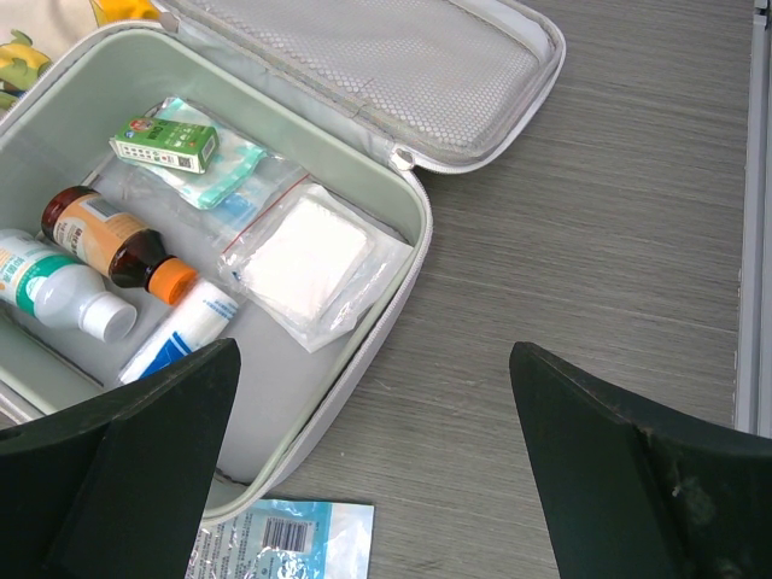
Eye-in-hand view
1. How close are the fingertips to the teal packet at (280,539), distance-wise?
A. 20.7 cm
B. 10.5 cm
A.
2. I want to know how far the brown bottle at (105,235) is from the camera.
A. 9.1 cm
B. 16.5 cm
C. 54.0 cm
D. 29.8 cm
D.
3. How far does the hand have to reach forward to get level with the white bottle at (44,282)?
A. 11.0 cm
B. 20.1 cm
C. 6.1 cm
A.
4. Determine the left-right offset of the white bottle at (44,282) from the fingertips.
A. 20.6 cm right
B. 20.6 cm left
B.
